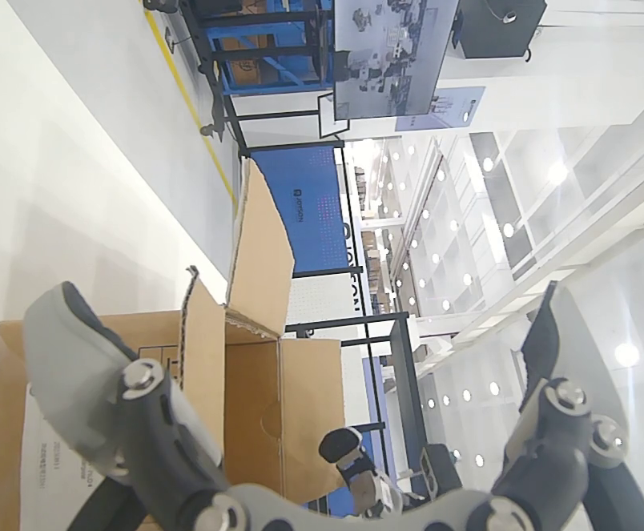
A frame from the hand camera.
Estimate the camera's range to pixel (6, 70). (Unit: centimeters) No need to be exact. 30 cm
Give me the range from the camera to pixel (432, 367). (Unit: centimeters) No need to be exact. 654 cm
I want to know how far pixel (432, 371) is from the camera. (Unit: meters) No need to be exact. 6.73 m
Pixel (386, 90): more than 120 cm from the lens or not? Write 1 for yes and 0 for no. 1
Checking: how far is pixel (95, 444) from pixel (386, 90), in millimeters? 3180 mm
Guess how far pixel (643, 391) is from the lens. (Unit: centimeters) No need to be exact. 392 cm
